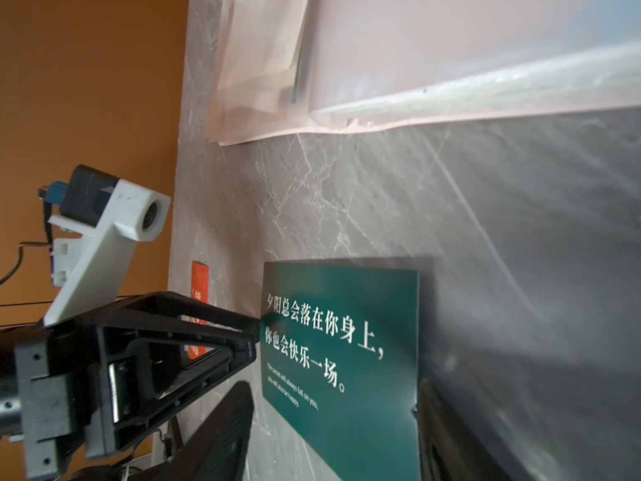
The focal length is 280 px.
If the red card at [199, 284] were shoved to the right across the picture, would it head toward the edge or the middle?
=> The middle.
A vertical partition drawn in the image halfway between the red card at [199, 284] and the dark green card at [338, 334] splits the picture in two. Which part holds the dark green card at [338, 334]: left or right?
=> Right.
If a sensor reports each object's distance from the lens in meters, which reading would be lower, the dark green card at [338, 334] or the red card at [199, 284]?
=> The dark green card.
For an observer way out past the red card at [199, 284] and the dark green card at [338, 334], facing the camera, which would be the background object, the red card at [199, 284] or the dark green card at [338, 334]?
=> The dark green card.
